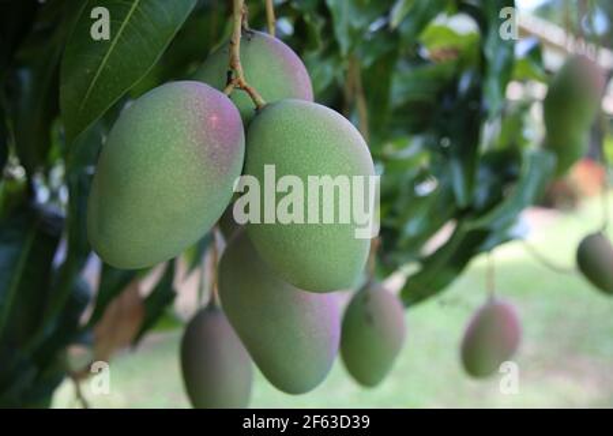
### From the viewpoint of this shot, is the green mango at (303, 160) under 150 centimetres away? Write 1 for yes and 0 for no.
1

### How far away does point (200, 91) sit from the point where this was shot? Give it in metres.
~0.69 metres

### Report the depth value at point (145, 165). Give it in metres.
~0.68 metres

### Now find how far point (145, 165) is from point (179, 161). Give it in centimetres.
~2 centimetres

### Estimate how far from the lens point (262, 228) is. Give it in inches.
~27 inches

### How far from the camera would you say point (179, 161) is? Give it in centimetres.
~68 centimetres

